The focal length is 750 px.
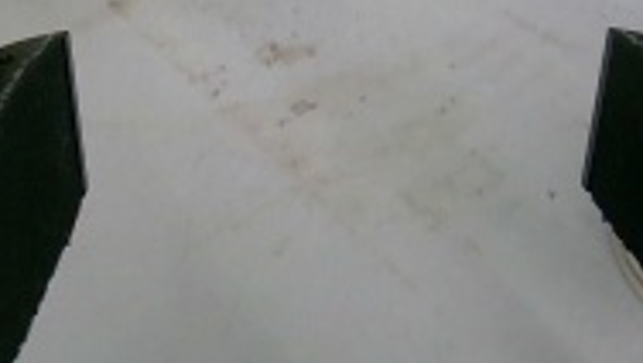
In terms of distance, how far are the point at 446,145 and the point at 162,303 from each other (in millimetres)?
101

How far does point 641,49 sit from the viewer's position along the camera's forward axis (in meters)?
0.100

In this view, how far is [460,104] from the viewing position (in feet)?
0.828

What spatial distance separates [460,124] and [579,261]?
6.0cm

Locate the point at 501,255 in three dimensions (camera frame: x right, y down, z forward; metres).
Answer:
(0.049, 0.020, 0.209)

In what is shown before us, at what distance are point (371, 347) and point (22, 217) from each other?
11.8 centimetres

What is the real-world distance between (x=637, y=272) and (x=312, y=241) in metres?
0.085

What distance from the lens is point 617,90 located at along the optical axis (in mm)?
105

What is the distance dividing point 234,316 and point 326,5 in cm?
14.6

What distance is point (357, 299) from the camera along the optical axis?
19.8 centimetres

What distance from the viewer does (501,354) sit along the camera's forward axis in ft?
0.620

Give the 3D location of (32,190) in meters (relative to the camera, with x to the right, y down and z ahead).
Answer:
(-0.036, 0.001, 0.090)

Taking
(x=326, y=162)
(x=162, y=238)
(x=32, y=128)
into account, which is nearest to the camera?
(x=32, y=128)

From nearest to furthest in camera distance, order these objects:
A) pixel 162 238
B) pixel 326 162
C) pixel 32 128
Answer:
pixel 32 128 < pixel 162 238 < pixel 326 162

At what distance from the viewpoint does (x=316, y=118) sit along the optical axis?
0.246 m

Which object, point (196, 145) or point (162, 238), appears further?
point (196, 145)

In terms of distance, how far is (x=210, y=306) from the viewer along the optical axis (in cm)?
19.5

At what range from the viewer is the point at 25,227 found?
0.287ft

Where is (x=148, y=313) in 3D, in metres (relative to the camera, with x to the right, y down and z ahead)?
(-0.045, 0.034, 0.193)

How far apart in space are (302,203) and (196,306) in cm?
4.5

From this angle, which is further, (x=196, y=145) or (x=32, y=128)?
(x=196, y=145)

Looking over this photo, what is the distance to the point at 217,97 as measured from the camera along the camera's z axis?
0.252 m
